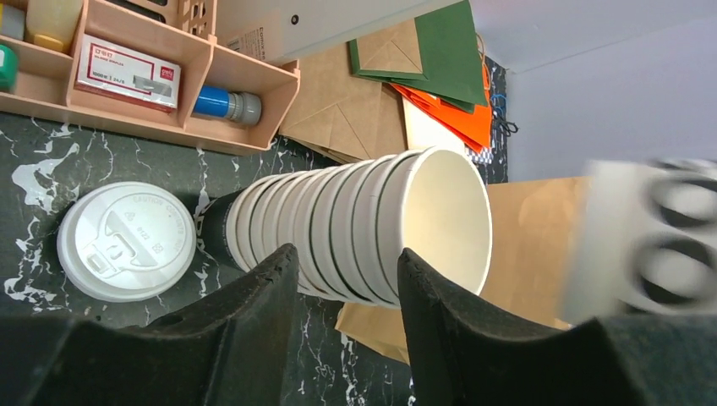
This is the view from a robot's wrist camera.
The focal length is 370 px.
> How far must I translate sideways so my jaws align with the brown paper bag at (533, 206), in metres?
right: 0.190 metres
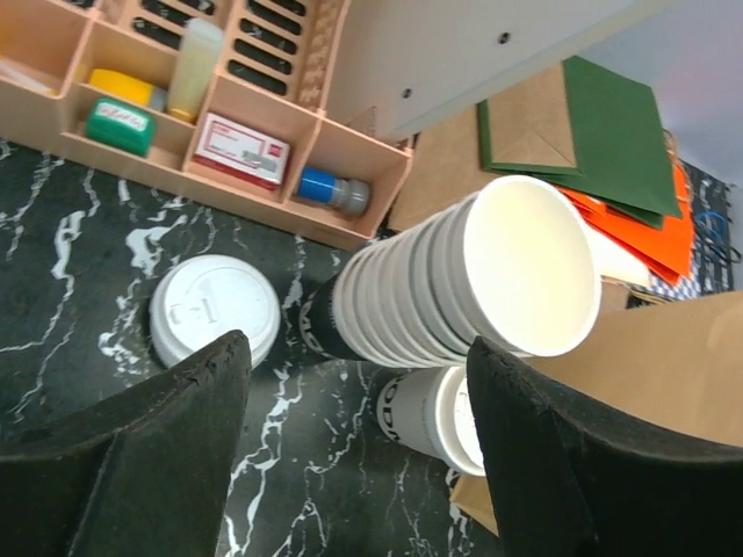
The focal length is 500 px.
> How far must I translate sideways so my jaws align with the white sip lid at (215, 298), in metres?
left: 0.103 metres
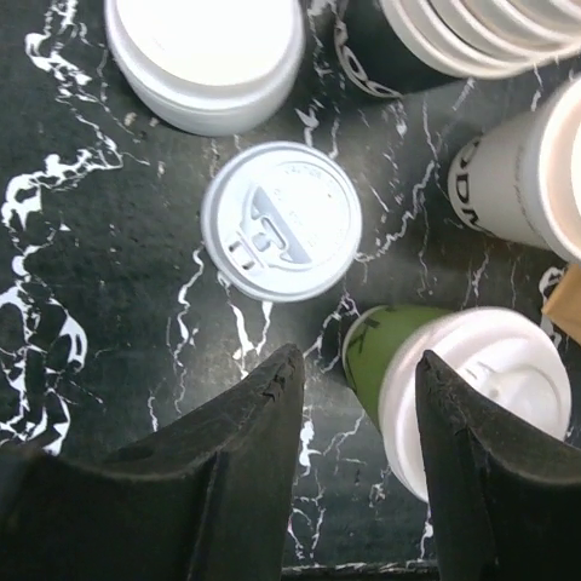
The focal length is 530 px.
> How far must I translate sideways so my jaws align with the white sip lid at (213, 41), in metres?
left: 0.063 metres
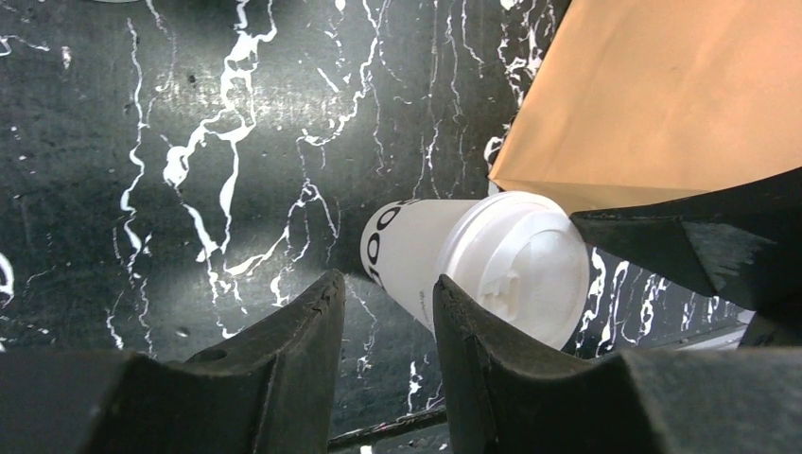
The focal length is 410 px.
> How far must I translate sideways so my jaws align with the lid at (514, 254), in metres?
right: 0.052 metres
